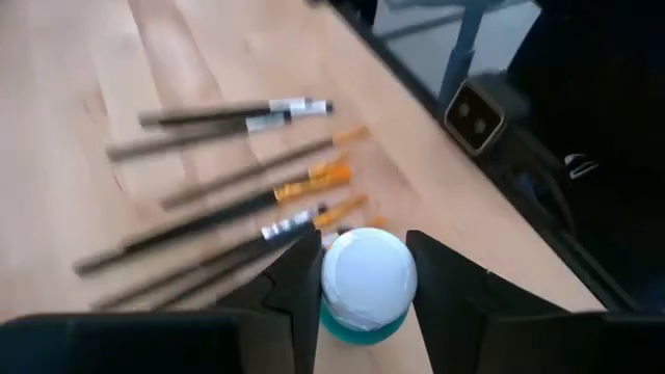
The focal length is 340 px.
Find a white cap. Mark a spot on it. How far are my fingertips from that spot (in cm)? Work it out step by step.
Where the fingertips would meet: at (366, 248), depth: about 11.0 cm
White cap: at (368, 274), depth: about 9.2 cm
Forward = object depth - fingertip depth = 9.2 - 11.0 = -1.8 cm
Right of the fingertips: about -0.1 cm
Down from the fingertips: about 0.4 cm
Total distance = sqrt(forward^2 + right^2 + down^2) = sqrt((-1.8)^2 + (-0.1)^2 + 0.4^2) = 1.8 cm
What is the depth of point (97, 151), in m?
0.255
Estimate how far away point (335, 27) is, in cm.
35.3
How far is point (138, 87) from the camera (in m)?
0.293
